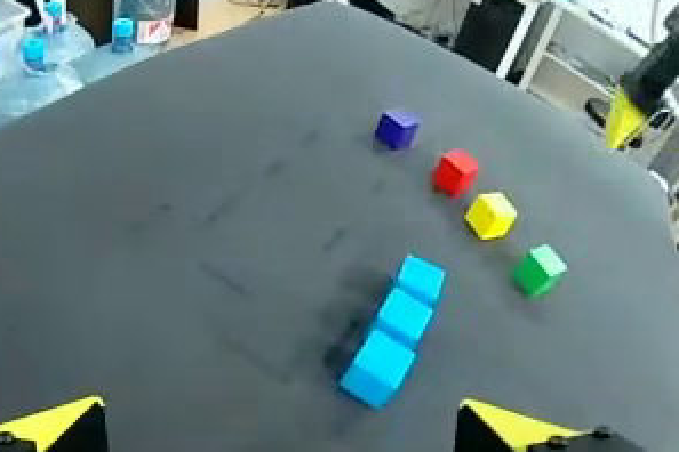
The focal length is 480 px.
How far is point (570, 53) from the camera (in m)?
2.399
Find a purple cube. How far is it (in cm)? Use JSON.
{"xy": [398, 128], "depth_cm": 46.5}
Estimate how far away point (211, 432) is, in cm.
24.6
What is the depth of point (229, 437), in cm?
24.6
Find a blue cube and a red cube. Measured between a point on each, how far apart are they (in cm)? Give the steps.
Blue cube: at (378, 370), depth: about 26.1 cm
Red cube: at (453, 174), depth: about 43.4 cm
Offset across the image: about 17.2 cm
Depth offset = 43.4 - 26.1 = 17.3 cm
Distance = sqrt(offset across the image^2 + depth offset^2) = sqrt(17.2^2 + 17.3^2) = 24.4 cm
